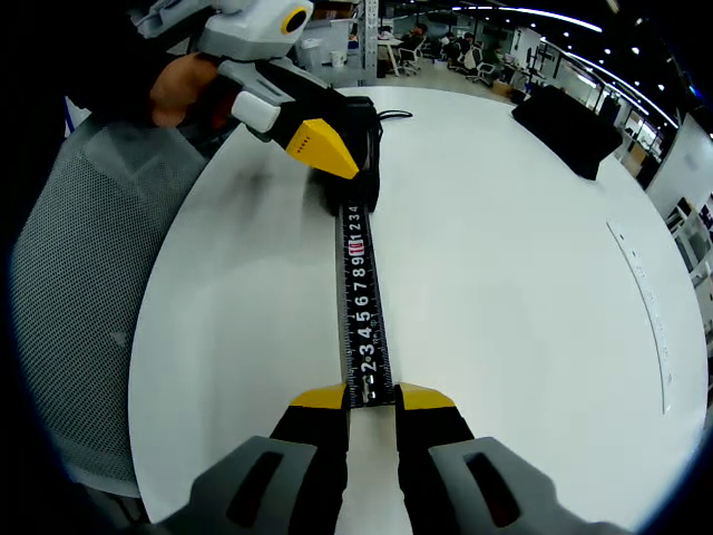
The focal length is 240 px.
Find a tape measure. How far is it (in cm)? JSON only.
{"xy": [368, 368], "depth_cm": 11.8}
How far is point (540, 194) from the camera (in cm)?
21.7
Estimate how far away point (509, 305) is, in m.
0.15
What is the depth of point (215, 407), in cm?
11.3
